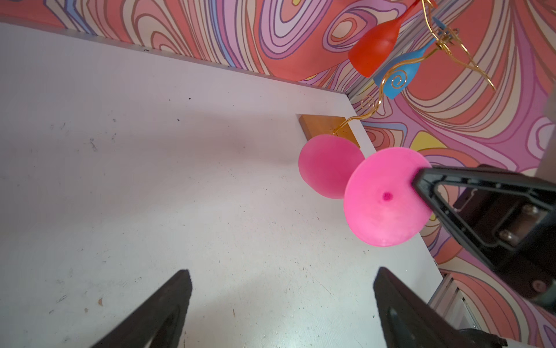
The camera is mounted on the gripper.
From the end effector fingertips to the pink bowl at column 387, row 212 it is 10.6cm.
